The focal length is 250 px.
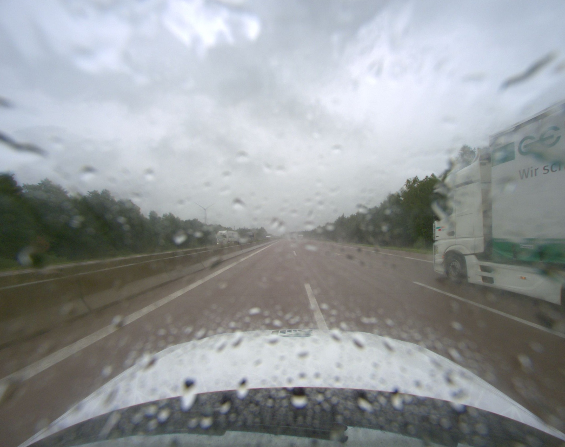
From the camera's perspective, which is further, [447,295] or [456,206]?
[456,206]

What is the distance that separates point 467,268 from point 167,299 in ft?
27.6

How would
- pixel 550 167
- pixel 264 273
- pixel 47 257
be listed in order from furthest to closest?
pixel 47 257 > pixel 264 273 > pixel 550 167

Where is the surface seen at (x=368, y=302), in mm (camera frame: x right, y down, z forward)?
(1917, 1741, 5493)

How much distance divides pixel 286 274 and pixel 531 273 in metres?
6.99

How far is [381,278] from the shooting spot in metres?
8.60

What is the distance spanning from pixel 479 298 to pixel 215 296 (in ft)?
20.8

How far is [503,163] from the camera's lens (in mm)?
6012

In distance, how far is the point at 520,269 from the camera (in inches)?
216

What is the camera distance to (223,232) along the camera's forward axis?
68.2 m

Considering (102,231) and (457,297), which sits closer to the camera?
(457,297)

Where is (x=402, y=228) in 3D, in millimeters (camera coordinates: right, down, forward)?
(26905, 1227, 55813)

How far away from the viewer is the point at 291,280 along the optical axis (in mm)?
8482

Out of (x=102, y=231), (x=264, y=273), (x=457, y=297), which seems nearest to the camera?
(x=457, y=297)

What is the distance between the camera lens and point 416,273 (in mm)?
9485

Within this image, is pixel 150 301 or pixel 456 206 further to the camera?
pixel 456 206

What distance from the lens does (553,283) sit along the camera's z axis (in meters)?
4.79

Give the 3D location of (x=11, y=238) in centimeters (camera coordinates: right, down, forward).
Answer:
(-4471, 253, 4256)

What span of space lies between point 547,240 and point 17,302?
954cm

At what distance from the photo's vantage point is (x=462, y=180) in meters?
7.45

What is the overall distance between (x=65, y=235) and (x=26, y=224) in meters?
11.8

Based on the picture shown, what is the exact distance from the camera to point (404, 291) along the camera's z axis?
6.53 metres

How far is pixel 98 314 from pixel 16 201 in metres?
57.6
